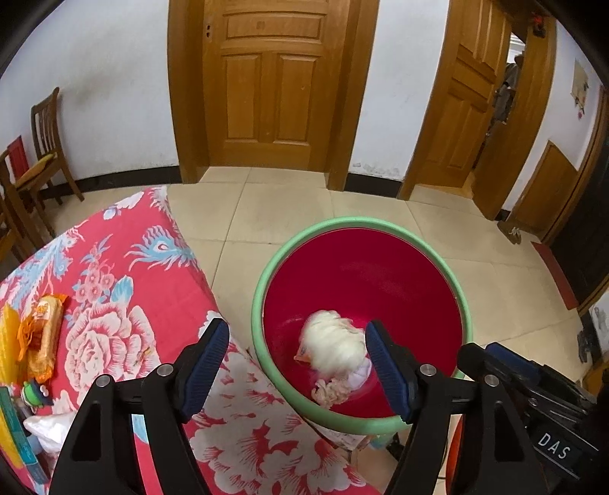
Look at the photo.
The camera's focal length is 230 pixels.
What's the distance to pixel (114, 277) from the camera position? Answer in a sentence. From the viewpoint of this photo, pixel (114, 277) is 0.190 m away.
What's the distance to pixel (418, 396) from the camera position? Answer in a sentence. From the viewpoint of this photo, pixel (418, 396) is 0.064 m away.
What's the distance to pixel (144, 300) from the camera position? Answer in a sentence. From the viewpoint of this photo, pixel (144, 300) is 0.180 m away.
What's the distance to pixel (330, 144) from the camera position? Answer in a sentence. From the viewpoint of this photo, pixel (330, 144) is 1.285 m away.
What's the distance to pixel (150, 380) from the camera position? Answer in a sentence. From the viewpoint of this photo, pixel (150, 380) is 0.064 m away.
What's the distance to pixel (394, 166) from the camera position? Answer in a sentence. From the viewpoint of this photo, pixel (394, 166) is 1.203 m away.
